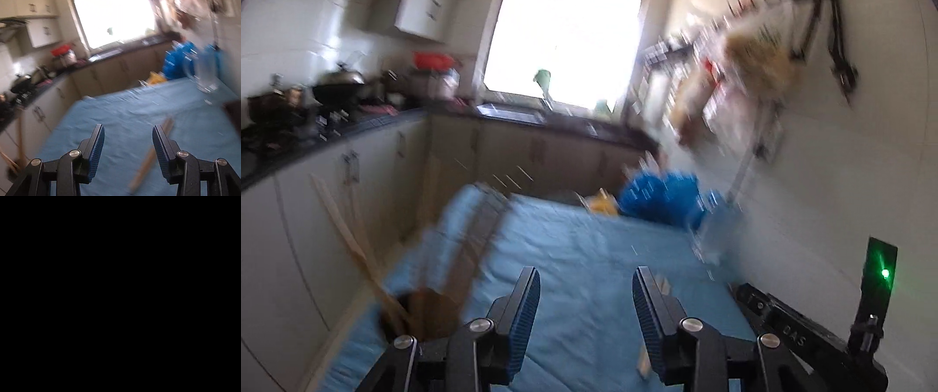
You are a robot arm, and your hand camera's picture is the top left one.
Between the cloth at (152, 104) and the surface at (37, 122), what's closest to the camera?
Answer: The closer one is the cloth at (152, 104).
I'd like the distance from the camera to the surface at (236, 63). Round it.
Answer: I'd say 39 centimeters.
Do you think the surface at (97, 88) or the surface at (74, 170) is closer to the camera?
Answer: The surface at (74, 170).
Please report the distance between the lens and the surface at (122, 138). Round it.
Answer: Approximately 37 centimeters.
